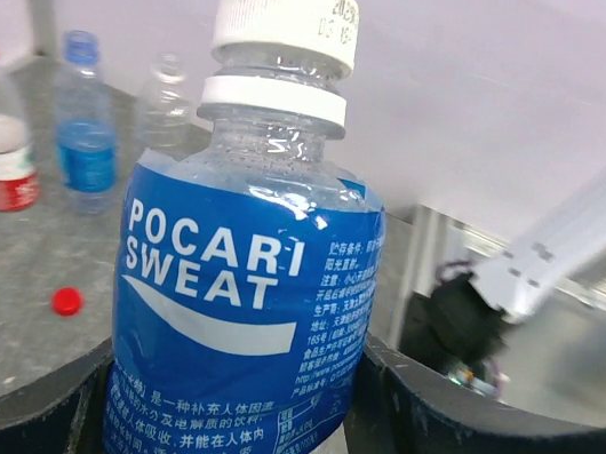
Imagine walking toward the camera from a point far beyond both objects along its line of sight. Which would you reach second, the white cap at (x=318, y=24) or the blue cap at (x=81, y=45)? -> the white cap
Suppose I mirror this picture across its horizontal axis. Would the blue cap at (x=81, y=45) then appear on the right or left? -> left
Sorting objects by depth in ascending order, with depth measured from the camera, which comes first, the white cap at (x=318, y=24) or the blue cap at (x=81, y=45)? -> the white cap
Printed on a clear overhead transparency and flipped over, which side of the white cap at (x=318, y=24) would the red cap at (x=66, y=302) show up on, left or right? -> right
